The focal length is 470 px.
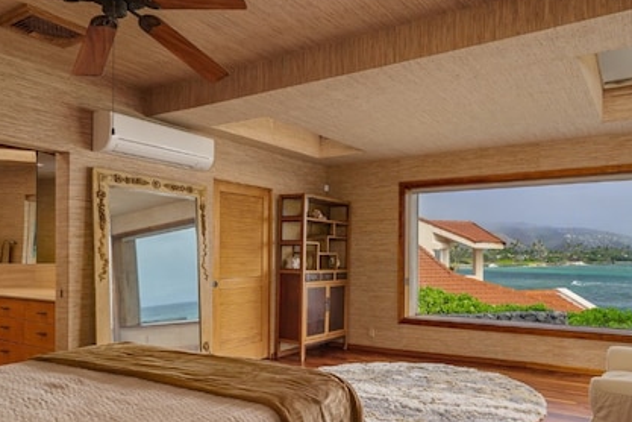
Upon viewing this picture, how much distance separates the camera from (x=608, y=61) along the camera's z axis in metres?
3.51

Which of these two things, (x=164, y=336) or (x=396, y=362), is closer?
(x=164, y=336)

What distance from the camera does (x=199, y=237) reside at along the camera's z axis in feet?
15.1

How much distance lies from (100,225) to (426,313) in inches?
151

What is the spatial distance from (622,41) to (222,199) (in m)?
3.74

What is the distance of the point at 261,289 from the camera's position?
5464 mm

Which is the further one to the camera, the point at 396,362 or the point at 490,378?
the point at 396,362

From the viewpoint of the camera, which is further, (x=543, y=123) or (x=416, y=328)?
(x=416, y=328)

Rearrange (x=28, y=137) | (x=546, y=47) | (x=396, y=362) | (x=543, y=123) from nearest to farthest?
(x=546, y=47)
(x=28, y=137)
(x=543, y=123)
(x=396, y=362)

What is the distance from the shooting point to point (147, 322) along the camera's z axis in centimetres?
419

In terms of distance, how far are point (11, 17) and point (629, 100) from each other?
4.56 meters

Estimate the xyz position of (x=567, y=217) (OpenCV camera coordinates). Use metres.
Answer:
(2.91, 0.08, 5.27)

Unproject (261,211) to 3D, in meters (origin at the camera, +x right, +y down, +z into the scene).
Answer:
(-0.61, 0.02, 5.53)

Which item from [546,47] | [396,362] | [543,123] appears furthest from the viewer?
[396,362]

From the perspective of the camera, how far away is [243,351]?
5.18 meters

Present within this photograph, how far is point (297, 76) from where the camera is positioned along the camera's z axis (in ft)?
10.9

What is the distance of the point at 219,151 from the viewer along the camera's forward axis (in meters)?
4.98

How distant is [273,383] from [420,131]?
3.26 meters

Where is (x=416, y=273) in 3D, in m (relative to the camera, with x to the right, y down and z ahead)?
(1.28, 0.81, 5.93)

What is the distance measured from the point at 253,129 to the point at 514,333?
11.6 ft

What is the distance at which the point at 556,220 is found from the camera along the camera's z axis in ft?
17.6

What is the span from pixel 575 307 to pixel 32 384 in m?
5.14

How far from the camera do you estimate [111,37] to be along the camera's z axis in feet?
7.71
